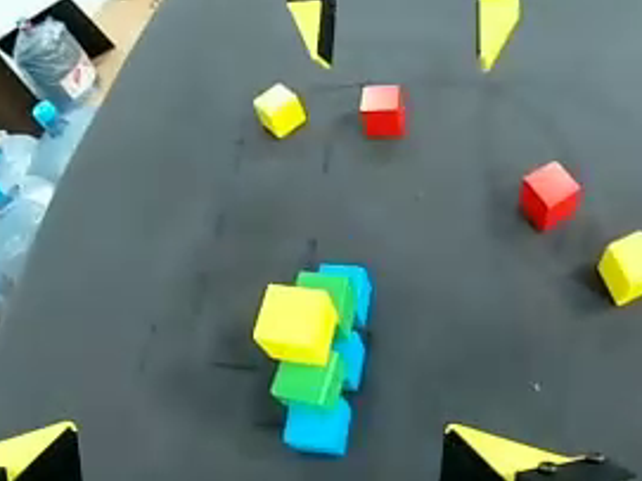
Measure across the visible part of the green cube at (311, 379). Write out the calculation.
Actual size ~ 3.5 cm
Opposite edges: (275, 379), (342, 379)
Apparent size = 342 - 275 = 67 px
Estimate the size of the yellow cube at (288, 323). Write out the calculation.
Actual size ~ 4.0 cm
Opposite edges: (255, 319), (335, 330)
Apparent size = sqrt((335 - 255)**2 + (330 - 319)**2) = 81 px
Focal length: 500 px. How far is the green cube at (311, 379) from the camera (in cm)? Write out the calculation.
Depth = focal length * actual size / apparent size = 500 * 3.5 / 67 = 26.1 cm
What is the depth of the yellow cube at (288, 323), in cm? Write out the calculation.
Depth = focal length * actual size / apparent size = 500 * 4.0 / 81 = 24.7 cm
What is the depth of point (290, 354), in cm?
24.8
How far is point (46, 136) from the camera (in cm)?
129.6
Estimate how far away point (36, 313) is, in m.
0.430
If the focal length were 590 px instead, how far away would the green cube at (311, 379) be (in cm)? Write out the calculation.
Depth = focal length * actual size / apparent size = 590 * 3.5 / 67 = 30.8 cm
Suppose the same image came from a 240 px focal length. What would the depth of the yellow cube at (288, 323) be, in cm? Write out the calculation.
Depth = focal length * actual size / apparent size = 240 * 4.0 / 81 = 11.9 cm
